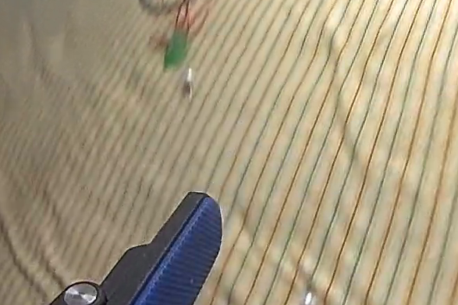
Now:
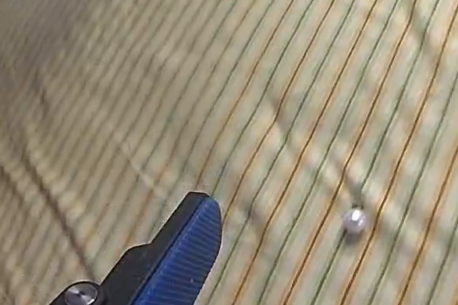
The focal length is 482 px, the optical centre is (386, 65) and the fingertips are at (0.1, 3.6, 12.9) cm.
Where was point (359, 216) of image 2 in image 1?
[311, 299]
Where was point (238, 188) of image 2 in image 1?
[219, 281]
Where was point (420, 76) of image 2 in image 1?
[352, 184]
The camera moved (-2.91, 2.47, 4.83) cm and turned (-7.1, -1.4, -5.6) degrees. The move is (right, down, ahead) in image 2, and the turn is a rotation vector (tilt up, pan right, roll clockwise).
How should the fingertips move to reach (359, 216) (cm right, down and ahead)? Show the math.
In image 1: (311, 299)
Lens distortion: too large to triangulate
Estimated depth ≈ 16.7 cm
Right of the camera ≈ -1.0 cm
Down from the camera ≈ 5.4 cm
From the fingertips = (right, down, depth) − fingertips = (-1.0, 5.4, 16.7) − (0.1, 3.6, 12.9) = (-1.1, 1.8, 3.8) cm
Would the fingertips close on that exact spot? no
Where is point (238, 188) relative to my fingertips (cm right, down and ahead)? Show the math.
In image 1: (219, 281)
Lens distortion: too large to triangulate
Estimated depth ≈ 18.0 cm
Right of the camera ≈ -5.9 cm
Down from the camera ≈ 4.9 cm
From the fingertips = (right, down, depth) − fingertips = (-5.9, 4.9, 18.0) − (0.1, 3.6, 12.9) = (-6.0, 1.3, 5.1) cm
Would the fingertips close on that exact spot? no
